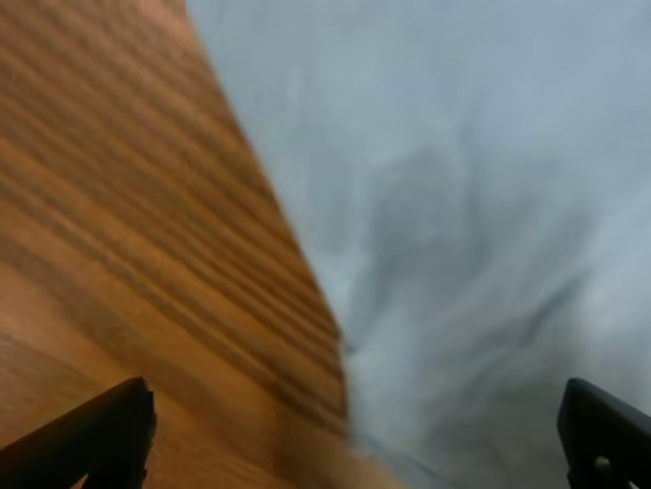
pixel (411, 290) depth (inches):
6.1
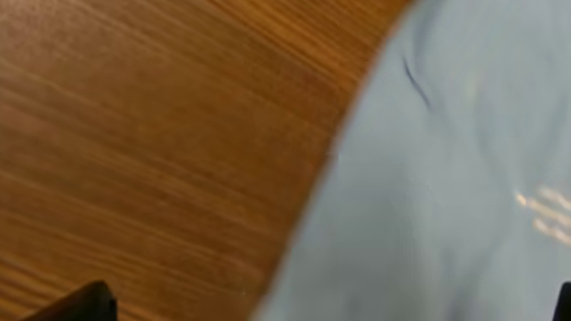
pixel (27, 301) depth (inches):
7.6
